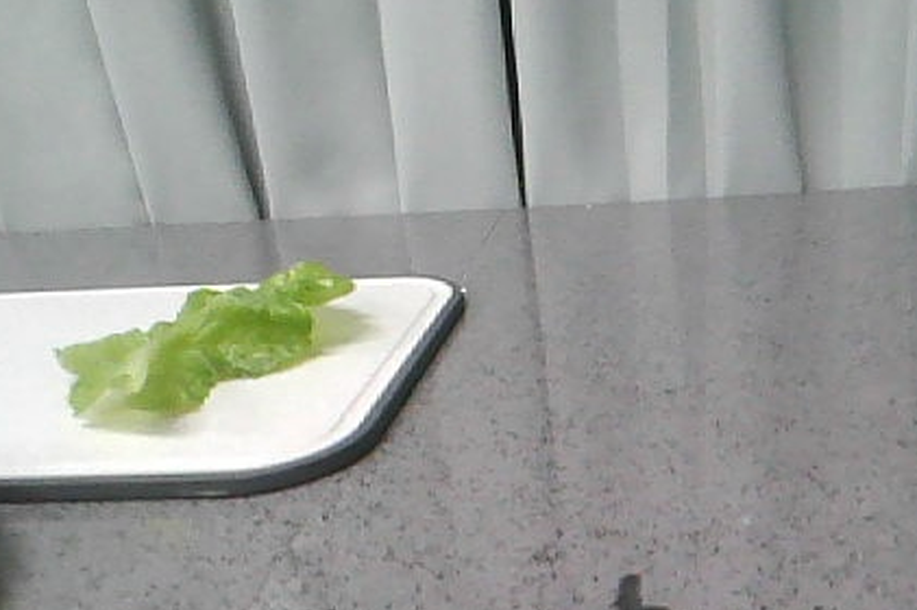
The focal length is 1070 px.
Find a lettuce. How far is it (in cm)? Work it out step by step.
Pixel: (245, 332)
Edge pixels: (69, 404), (351, 282)
Size in the image = √((351 - 69)² + (404 - 282)²) = 307 px
True size ≈ 13.4 cm
Distance from the camera = focal length × true size / size in the image = 1070 × 13.4 / 307 = 46.7 cm
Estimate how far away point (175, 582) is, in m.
0.334
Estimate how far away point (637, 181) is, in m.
0.772
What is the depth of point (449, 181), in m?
0.783
